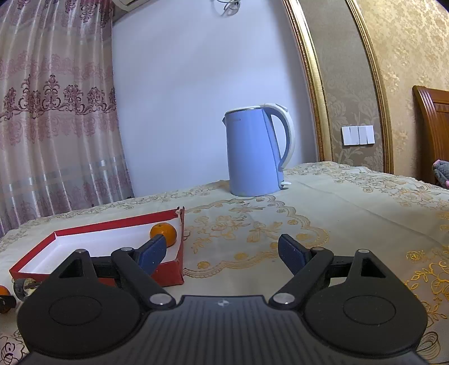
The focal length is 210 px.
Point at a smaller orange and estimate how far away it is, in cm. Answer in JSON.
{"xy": [164, 228], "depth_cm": 32.3}
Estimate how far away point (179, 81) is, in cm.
112.2
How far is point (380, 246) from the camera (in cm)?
21.4
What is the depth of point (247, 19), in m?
0.91
